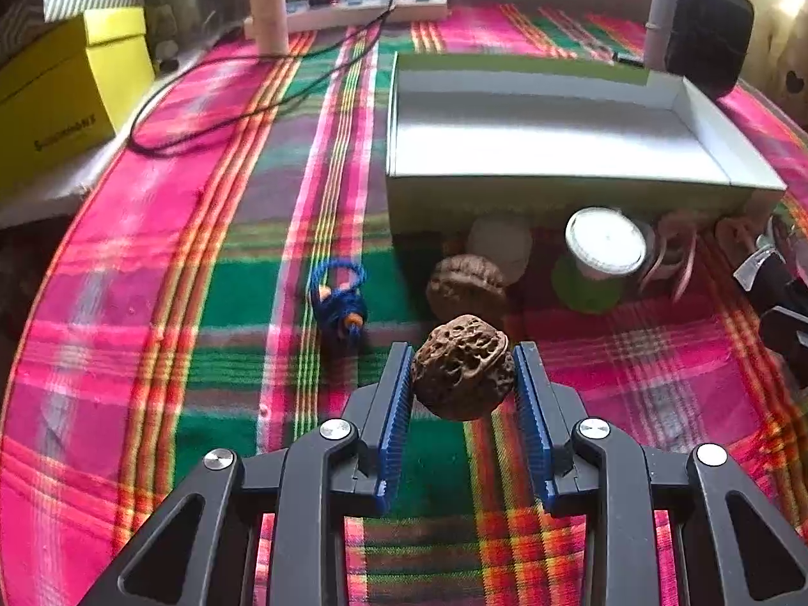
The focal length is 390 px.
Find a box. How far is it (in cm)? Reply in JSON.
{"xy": [543, 140], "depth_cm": 24.4}
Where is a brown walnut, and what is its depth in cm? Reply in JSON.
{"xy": [461, 371], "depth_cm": 10.4}
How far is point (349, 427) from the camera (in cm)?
7.8
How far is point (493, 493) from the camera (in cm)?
11.3
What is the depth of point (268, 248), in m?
0.174
